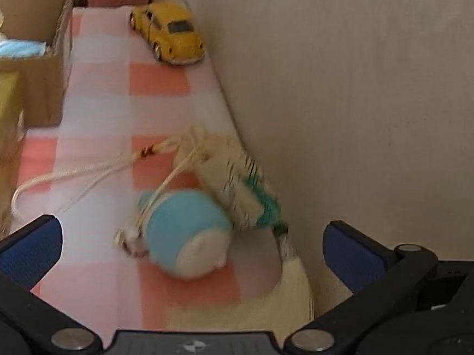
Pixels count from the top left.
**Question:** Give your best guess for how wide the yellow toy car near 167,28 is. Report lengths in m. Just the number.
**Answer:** 0.050

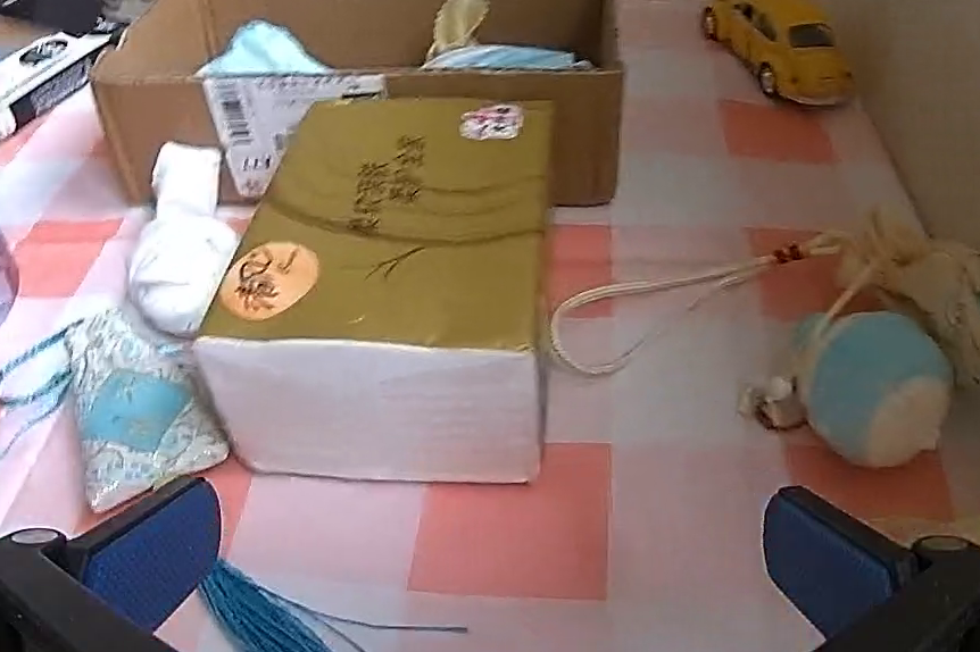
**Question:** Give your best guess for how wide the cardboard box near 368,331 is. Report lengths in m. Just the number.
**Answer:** 0.091

